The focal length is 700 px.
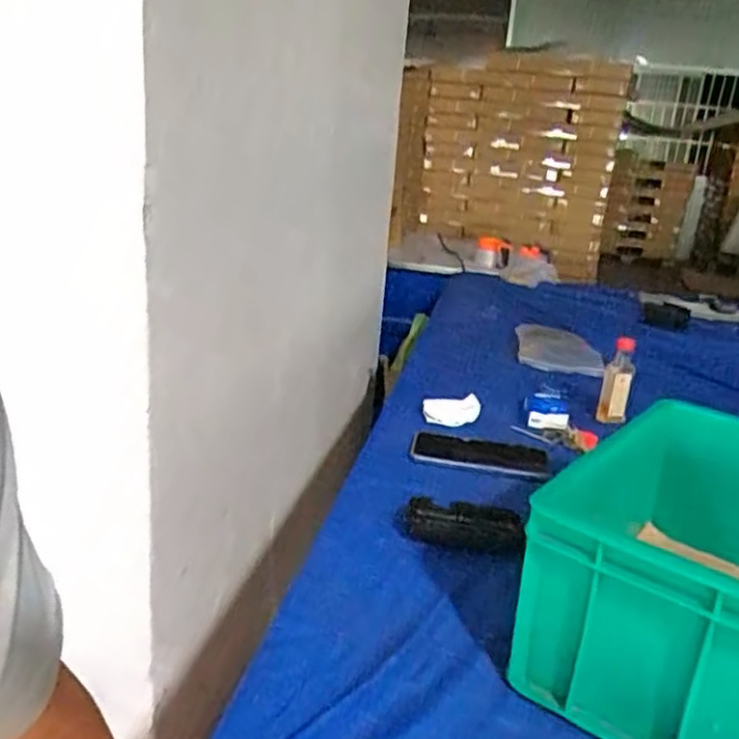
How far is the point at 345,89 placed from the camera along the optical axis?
125.1 cm

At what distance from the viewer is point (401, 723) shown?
448 millimetres

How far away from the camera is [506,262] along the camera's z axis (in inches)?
80.17

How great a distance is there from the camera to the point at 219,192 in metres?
0.879

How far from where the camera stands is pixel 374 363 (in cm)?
181.6

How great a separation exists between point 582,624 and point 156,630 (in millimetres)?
730

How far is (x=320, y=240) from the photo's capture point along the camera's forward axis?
1.427 metres

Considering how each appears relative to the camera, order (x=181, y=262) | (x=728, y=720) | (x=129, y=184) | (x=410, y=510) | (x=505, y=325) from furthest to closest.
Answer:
(x=505, y=325), (x=181, y=262), (x=129, y=184), (x=410, y=510), (x=728, y=720)

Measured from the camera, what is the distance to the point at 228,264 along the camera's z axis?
0.874 meters

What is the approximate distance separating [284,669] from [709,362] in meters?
1.178

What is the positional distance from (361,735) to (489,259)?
1741 millimetres

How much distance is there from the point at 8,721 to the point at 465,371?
106.8 cm

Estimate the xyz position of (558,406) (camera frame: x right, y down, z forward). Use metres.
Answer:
(0.256, 0.050, 0.950)

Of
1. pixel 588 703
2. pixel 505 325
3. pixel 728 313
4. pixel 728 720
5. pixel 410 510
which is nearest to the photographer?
pixel 728 720

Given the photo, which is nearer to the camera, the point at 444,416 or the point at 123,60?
the point at 123,60

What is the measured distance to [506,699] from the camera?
0.478 m

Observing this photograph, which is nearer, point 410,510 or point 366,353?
point 410,510

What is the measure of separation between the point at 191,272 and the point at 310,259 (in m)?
0.573

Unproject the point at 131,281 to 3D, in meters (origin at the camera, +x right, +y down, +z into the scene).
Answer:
(-0.269, -0.100, 0.792)

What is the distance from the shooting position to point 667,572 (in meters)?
0.404

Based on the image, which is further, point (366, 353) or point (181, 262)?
point (366, 353)

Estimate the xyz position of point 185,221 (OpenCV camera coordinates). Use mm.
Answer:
(-226, -182, 860)

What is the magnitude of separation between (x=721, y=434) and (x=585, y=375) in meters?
0.565
